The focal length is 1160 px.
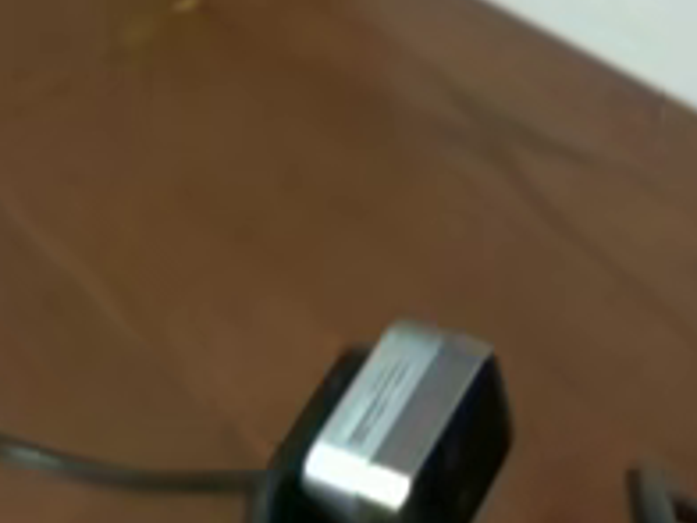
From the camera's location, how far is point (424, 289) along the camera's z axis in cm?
69.5

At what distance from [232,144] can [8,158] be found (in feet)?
0.545

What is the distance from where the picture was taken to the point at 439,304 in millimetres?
683

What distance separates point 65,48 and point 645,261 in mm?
492

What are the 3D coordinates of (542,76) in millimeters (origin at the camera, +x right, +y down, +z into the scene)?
(135, -128, 802)

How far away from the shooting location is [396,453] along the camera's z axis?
0.758ft

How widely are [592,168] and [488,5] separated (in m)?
0.207

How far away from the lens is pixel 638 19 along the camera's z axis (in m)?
0.731

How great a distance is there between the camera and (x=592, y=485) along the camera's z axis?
0.563m

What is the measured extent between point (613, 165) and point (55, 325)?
35.4 cm

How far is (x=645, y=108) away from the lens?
74.8 centimetres

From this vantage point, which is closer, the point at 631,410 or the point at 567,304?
the point at 631,410

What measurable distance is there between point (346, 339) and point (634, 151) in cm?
21.7

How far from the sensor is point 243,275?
29.48 inches

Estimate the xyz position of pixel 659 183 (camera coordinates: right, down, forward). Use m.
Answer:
(0.190, -0.050, 0.696)

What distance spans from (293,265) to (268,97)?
174 millimetres

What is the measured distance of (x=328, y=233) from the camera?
0.753 m

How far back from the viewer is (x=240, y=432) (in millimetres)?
661

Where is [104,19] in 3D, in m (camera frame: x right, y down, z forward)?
(-0.170, -0.177, 0.953)
